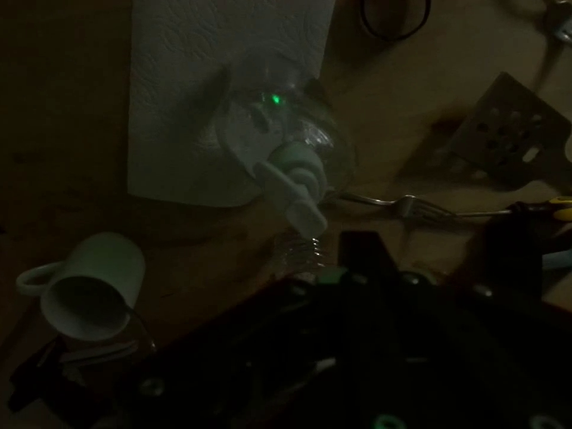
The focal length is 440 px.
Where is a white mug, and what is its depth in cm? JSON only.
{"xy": [90, 291], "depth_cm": 45.6}
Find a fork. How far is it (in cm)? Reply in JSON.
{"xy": [410, 207], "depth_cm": 49.3}
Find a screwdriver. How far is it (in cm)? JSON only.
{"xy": [567, 209], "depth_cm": 48.2}
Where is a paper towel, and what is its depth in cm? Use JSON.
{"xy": [191, 33], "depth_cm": 39.1}
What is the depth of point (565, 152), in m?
0.478
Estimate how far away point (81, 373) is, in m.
0.562
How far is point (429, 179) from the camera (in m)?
0.482
